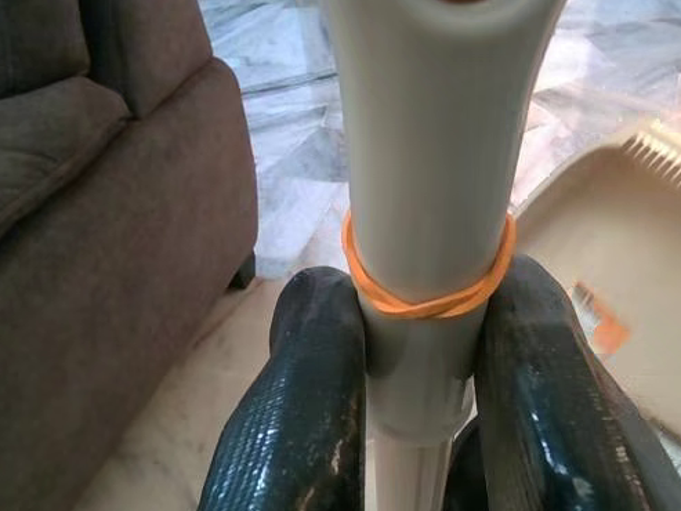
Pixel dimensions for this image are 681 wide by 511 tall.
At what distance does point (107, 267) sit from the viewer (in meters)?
0.710

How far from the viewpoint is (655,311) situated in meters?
0.465

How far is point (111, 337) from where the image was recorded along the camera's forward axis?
2.432ft

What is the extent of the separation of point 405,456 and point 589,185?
1.362ft

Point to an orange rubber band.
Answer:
(424, 307)

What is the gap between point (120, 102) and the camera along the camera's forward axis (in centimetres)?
73.5

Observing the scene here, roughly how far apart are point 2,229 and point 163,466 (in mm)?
486

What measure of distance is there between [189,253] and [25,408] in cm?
31.3

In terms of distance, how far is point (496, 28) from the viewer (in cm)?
8.1

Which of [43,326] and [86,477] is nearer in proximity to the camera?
[43,326]

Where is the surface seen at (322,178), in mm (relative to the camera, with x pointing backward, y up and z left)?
(-1416, 192, 42)

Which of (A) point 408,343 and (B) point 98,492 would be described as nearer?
(A) point 408,343

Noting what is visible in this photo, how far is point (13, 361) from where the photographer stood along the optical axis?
2.000 feet

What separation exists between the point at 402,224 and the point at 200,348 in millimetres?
1048

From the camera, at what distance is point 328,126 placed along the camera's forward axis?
5.258 feet

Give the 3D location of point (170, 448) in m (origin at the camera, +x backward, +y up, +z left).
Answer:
(-0.927, -0.313, 0.274)

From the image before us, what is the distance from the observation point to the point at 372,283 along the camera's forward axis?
78 millimetres

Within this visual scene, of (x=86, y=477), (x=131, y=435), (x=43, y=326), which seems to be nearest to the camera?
(x=43, y=326)
